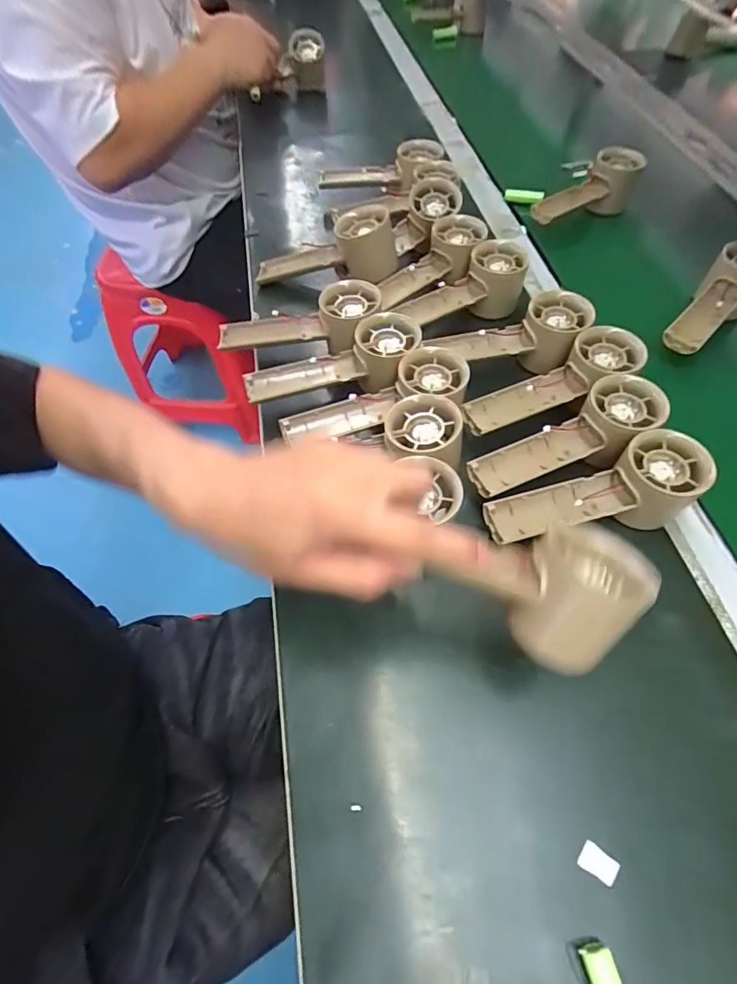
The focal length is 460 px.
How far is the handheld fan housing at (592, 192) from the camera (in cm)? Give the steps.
Edge pixels: (544, 225), (638, 150)
Actual size ≈ 14.6 cm
Size in pixels = √((638 - 544)² + (225 - 150)²) = 120 px
Depth = focal length × actual size / size in pixels = 460 × 14.6 / 120 = 56.0 cm
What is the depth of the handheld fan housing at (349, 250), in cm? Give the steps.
Edge pixels: (258, 268), (397, 265)
Actual size ≈ 15.0 cm
Size in pixels = √((397 - 258)² + (268 - 265)²) = 139 px
Depth = focal length × actual size / size in pixels = 460 × 15.0 / 139 = 49.6 cm
